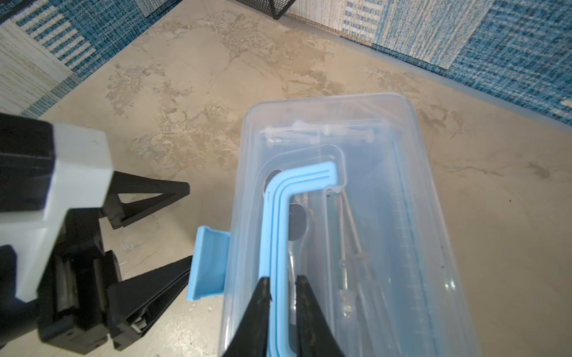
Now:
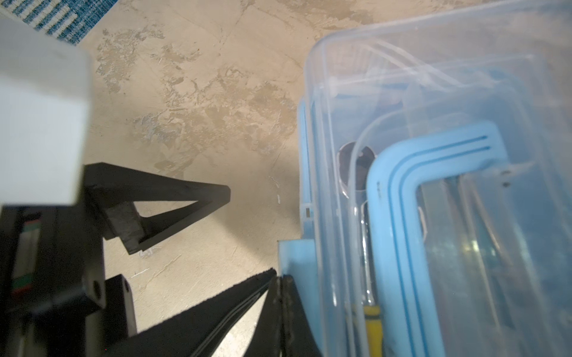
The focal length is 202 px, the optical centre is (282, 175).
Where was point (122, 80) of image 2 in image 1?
[126, 106]
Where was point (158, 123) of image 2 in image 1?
[151, 142]
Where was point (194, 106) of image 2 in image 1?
[183, 132]
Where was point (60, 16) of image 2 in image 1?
[81, 50]
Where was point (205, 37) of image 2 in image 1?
[198, 78]
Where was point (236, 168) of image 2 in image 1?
[209, 183]
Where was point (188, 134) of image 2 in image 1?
[175, 154]
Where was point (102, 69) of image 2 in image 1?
[111, 96]
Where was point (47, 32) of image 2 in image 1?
[68, 61]
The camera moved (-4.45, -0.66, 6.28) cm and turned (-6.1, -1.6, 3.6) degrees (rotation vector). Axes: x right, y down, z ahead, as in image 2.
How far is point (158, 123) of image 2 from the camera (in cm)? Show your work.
Same point in image 1: (151, 142)
Lens distortion: small
With the camera's turn undone = (151, 142) rotated by (6.1, 1.6, -3.6) degrees = (154, 129)
Shift in y = 129 - 123 = 6 px, too small to triangulate
Estimated depth: about 27.6 cm
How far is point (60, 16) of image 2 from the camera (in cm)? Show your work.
Same point in image 1: (81, 50)
Lens distortion: small, but non-square pixels can throw off triangulation
Estimated depth: about 37.4 cm
